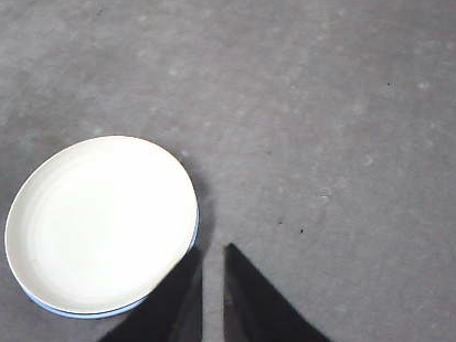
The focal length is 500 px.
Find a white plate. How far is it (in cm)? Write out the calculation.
Location: (103, 221)
Endpoints: (29, 294), (169, 154)
Apparent size = √((169 - 29)² + (294 - 154)²) = 198 px
Actual size ≈ 20.5 cm
Distance from the camera = focal length · actual size / apparent size = 500 · 20.5 / 198 = 51.8 cm
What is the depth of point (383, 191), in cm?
53.6
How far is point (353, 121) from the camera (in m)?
0.60
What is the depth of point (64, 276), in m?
0.52
